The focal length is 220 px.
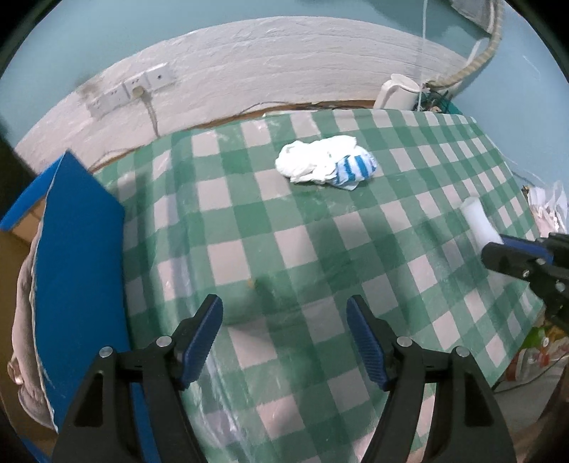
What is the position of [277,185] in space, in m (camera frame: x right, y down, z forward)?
(-0.005, -0.054, 0.217)

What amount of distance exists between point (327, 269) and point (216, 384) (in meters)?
0.138

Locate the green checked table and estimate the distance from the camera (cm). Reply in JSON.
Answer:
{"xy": [285, 249], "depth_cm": 19.4}

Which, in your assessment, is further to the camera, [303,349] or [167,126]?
[167,126]

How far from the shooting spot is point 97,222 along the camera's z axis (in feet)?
0.506

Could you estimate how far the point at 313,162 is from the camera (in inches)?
7.59

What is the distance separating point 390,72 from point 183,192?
954mm

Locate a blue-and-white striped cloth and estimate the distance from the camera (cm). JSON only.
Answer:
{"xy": [356, 167], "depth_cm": 18.8}

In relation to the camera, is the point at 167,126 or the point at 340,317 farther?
the point at 167,126

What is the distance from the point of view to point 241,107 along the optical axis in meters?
0.711

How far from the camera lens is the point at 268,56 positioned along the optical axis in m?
0.531

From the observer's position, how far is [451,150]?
0.264 metres

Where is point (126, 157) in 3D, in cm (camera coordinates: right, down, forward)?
(-21.4, -11.1, 22.7)

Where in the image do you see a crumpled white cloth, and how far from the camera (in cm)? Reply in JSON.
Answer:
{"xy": [309, 162], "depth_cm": 19.4}

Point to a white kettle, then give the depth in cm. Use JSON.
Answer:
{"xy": [397, 91], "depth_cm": 54.8}

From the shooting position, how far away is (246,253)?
18.5cm

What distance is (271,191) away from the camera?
214mm

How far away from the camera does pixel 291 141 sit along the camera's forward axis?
0.233 meters

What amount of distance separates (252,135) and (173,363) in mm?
233

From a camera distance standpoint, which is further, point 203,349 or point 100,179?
point 100,179

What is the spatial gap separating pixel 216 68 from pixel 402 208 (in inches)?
27.50
